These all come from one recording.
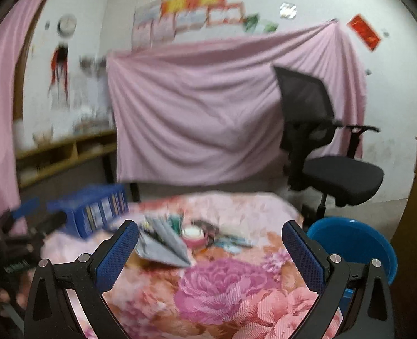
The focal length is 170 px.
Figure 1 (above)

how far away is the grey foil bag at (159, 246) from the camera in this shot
The depth is 20.0 centimeters.
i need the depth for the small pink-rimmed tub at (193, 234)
29.6 centimeters, roughly.
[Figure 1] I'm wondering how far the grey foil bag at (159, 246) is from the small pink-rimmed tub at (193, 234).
~10.4 centimeters
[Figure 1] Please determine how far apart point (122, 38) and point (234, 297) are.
It's about 180.8 centimeters.
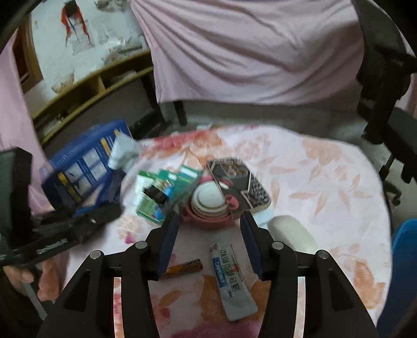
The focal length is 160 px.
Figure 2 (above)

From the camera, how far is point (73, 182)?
It's about 18.3 centimeters away.
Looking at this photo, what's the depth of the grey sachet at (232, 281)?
Close to 10.4 centimeters.
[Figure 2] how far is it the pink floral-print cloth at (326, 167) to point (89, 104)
The distance is about 95.2 centimeters.
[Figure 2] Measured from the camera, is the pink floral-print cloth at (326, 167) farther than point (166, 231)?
Yep
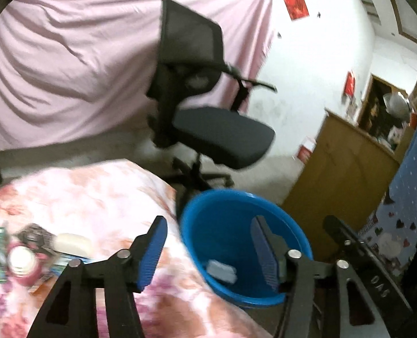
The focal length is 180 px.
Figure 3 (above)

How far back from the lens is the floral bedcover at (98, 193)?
It's 23.4 centimeters away.
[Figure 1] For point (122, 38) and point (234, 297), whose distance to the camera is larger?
I think point (122, 38).
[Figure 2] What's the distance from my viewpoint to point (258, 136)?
Depth: 22.4 centimeters.
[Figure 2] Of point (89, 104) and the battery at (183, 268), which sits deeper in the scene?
It would be point (89, 104).
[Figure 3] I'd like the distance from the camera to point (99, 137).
Approximately 92.0 centimeters.
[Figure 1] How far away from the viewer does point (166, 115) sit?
Point (166, 115) sits about 112.3 centimeters away.
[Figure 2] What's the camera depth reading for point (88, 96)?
Roughly 71.4 centimeters.
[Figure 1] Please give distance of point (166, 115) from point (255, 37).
They're about 82.2 centimeters apart.
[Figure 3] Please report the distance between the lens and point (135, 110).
I'd say 88.7 centimeters.
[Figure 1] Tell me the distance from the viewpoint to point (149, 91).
The depth is 110.1 centimeters.
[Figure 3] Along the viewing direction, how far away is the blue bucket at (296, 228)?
The blue bucket at (296, 228) sits about 35.6 centimeters away.
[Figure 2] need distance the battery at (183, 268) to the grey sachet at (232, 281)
Estimated: 4.1 centimeters.
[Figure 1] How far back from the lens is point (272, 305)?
14.8 centimeters or so.
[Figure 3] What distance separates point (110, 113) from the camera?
Roughly 81.8 centimeters.
